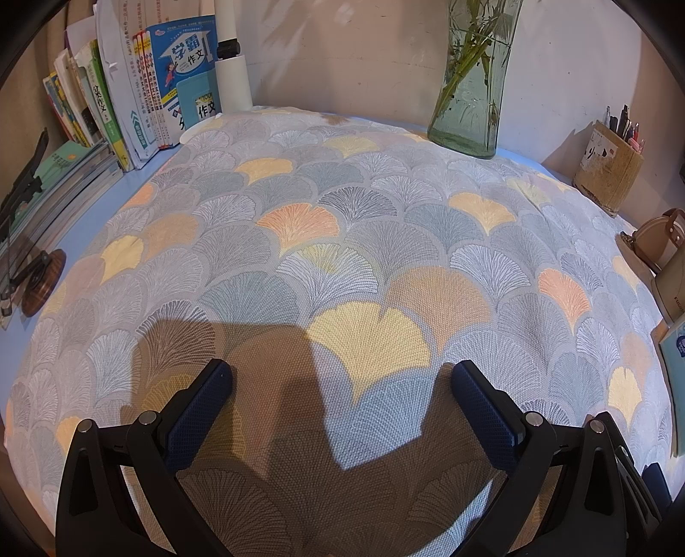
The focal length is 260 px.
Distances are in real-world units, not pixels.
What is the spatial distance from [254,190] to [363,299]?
0.128 meters

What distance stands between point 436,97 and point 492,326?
308mm

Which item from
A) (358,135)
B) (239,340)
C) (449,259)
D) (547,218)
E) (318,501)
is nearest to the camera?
(318,501)

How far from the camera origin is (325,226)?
0.167m

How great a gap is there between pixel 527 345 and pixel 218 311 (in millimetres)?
170

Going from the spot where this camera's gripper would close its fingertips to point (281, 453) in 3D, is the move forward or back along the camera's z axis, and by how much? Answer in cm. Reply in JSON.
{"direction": "back", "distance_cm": 3.9}

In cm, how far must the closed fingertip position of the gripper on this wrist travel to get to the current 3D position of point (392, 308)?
3.5

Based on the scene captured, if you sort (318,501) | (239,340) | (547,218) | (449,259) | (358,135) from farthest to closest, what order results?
(358,135), (547,218), (449,259), (239,340), (318,501)

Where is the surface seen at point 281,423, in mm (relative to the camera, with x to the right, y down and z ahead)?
(-25, 59, 100)

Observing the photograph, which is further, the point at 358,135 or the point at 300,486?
the point at 358,135

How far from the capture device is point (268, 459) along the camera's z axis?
90mm

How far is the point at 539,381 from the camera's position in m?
0.104

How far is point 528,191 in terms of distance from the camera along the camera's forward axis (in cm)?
21.4

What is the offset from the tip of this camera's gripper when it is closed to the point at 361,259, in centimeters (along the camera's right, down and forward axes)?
(1.2, -4.9, 2.0)

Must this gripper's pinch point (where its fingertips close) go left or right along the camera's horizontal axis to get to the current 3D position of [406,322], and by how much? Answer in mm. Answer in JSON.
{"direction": "right", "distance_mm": 33}

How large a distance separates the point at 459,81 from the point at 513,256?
0.697 ft

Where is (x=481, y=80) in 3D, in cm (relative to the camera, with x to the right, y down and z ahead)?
(15.2, -22.1, 18.9)

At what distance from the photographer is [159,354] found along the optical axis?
11.4 cm

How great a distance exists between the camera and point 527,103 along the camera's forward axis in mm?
208

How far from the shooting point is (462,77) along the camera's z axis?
0.198m

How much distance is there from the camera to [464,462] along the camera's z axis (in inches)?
3.43

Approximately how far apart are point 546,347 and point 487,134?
23.9 centimetres

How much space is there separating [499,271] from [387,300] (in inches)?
3.07

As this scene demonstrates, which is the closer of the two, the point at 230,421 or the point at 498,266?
the point at 230,421

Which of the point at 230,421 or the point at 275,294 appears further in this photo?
the point at 275,294

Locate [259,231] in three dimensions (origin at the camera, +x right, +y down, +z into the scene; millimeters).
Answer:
(-53, -35, 165)

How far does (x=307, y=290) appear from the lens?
0.453 feet
